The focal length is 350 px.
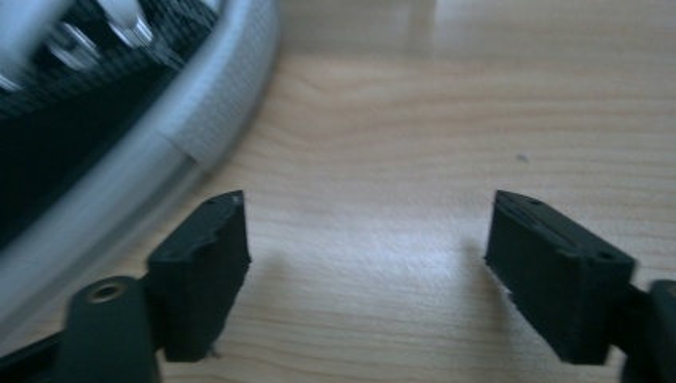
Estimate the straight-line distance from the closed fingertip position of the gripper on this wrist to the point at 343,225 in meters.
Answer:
0.01

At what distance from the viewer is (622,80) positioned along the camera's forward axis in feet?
0.45

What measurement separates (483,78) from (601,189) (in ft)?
0.20

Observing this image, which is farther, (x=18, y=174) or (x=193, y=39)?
(x=193, y=39)

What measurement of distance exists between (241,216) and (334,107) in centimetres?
7.3

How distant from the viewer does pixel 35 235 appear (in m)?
0.09

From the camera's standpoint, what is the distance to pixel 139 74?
0.337 feet

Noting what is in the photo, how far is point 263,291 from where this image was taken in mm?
109

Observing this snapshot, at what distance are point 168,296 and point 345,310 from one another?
5.6cm

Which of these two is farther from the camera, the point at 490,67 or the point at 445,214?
the point at 490,67

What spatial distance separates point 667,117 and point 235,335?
6.75 inches

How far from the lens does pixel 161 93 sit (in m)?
0.10

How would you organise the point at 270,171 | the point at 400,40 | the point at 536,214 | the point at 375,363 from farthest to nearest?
1. the point at 400,40
2. the point at 270,171
3. the point at 375,363
4. the point at 536,214

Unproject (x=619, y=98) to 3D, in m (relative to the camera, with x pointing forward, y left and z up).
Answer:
(0.135, -0.110, 0.036)

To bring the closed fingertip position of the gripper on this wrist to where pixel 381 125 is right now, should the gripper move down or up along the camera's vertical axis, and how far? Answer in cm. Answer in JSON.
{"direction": "up", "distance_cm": 3.2}

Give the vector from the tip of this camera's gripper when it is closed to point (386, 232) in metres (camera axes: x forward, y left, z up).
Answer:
(0.003, -0.007, -0.007)

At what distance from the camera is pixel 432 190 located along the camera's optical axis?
121 mm

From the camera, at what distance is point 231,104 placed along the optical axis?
0.12 m

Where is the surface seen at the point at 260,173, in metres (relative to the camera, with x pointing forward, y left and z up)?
(0.129, 0.028, 0.007)

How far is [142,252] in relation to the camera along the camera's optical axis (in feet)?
0.39

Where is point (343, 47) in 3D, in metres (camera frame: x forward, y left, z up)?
(0.157, -0.003, 0.065)

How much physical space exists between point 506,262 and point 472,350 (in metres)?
0.03

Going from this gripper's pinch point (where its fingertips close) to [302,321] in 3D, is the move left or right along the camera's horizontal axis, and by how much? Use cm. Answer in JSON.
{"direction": "left", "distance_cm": 1.9}

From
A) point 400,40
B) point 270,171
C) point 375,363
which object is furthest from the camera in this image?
point 400,40

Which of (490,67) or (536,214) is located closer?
(536,214)

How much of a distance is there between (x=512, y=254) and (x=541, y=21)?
13.1 cm

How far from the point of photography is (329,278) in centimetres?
10.9
